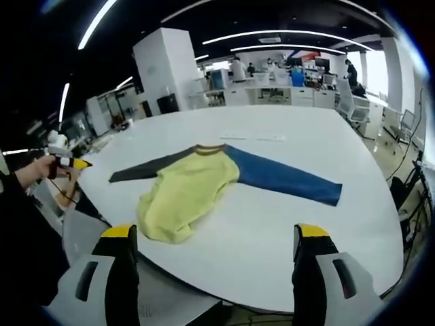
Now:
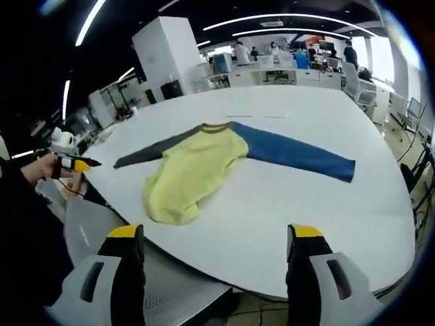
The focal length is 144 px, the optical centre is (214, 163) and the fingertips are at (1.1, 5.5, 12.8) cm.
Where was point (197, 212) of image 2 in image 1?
[189, 232]
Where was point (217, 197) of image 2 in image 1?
[209, 219]
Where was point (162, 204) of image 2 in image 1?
[157, 222]
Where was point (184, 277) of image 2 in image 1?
[176, 291]
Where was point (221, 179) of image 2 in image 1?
[212, 203]
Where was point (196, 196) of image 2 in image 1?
[189, 218]
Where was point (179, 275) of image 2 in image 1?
[173, 289]
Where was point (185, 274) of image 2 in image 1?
[177, 289]
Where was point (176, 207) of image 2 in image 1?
[170, 227]
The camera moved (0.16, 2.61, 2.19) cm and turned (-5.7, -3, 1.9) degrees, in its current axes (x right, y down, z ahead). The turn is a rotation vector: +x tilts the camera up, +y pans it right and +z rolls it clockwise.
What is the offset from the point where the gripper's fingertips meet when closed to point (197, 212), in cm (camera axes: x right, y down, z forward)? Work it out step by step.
Match in image 1: (189, 232)
Lens distortion: small
Corrected for the turn = (189, 232) rotated by (5.7, 3, -1.9) degrees = (200, 215)
Shift in x = 200 − 197 = 3 px, too small to triangulate
Depth ≈ 29.4 cm
Right of the camera ≈ -3.7 cm
Down from the camera ≈ 10.3 cm
Offset = (right, down, depth) − fingertips = (-3.7, 10.3, 29.4) − (1.1, 5.5, 12.8) = (-4.8, 4.8, 16.6) cm
Between the fingers? no
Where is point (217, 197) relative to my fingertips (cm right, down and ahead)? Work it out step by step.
Match in image 1: (209, 219)
Lens distortion: small
Corrected for the turn = (209, 219) rotated by (5.7, 3, -1.9) degrees = (218, 203)
Shift in y = 203 − 197 = 6 px, too small to triangulate
Depth ≈ 31.5 cm
Right of the camera = (x − centre x) × depth ÷ focal length = (217 − 214) × 31.5 ÷ 144 = 0.7 cm
Down from the camera = (y − centre y) × depth ÷ focal length = (197 − 163) × 31.5 ÷ 144 = 7.4 cm
Offset = (right, down, depth) − fingertips = (0.7, 7.4, 31.5) − (1.1, 5.5, 12.8) = (-0.4, 1.9, 18.7) cm
Between the fingers? no
